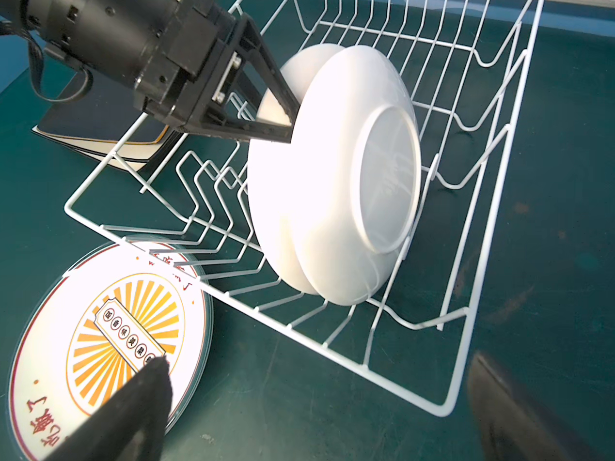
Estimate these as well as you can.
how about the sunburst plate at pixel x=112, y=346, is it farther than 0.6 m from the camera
No.
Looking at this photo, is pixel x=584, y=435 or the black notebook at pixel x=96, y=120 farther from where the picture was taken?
black notebook at pixel x=96, y=120
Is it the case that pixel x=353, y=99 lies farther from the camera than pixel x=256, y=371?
No.
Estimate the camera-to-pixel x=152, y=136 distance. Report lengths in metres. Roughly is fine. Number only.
0.41
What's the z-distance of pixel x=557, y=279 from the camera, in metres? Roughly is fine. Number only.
0.31
